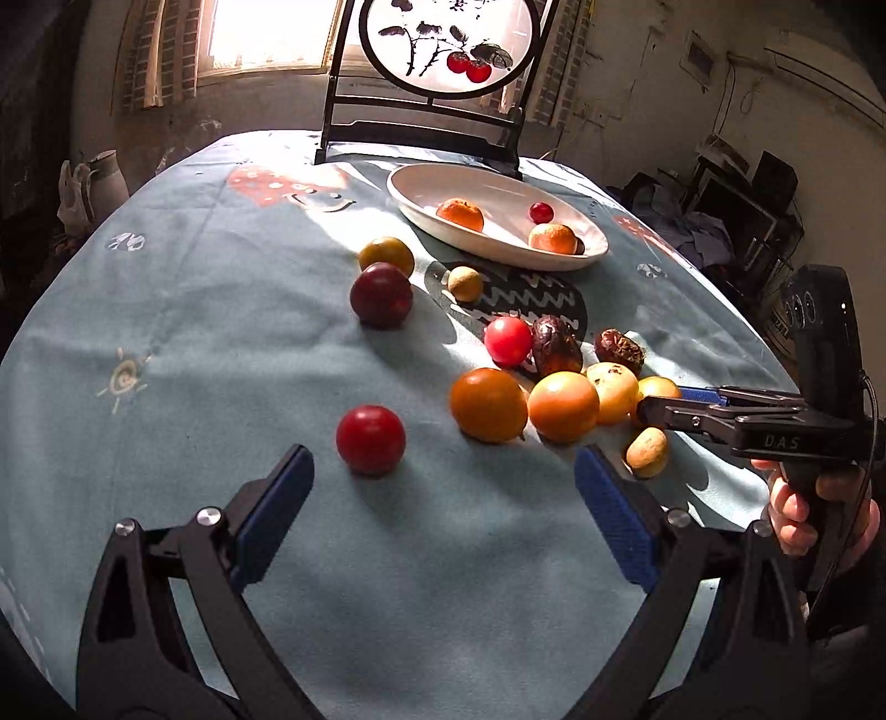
**Question:** In this image, is the shiny red round fruit at (370, 446) narrower than 5 centimeters?
1: No
2: Yes
**Answer:** 2

**Question:** Give an estimate of the distance between the dark plum-coloured fruit at (381, 295) and the shiny red round fruit at (370, 446).
1: 6.2 centimeters
2: 9.7 centimeters
3: 4.0 centimeters
**Answer:** 2

**Question:** Determine whether the shiny red round fruit at (370, 446) or the dark plum-coloured fruit at (381, 295) is closer to the camera.
1: the shiny red round fruit
2: the dark plum-coloured fruit
**Answer:** 1

